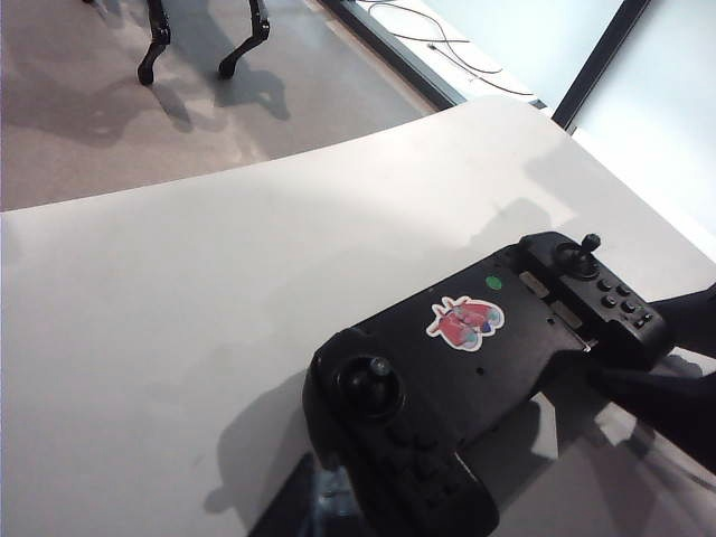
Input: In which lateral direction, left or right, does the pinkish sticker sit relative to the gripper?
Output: right
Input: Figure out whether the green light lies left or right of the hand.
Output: right
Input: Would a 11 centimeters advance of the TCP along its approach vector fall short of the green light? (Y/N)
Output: Y
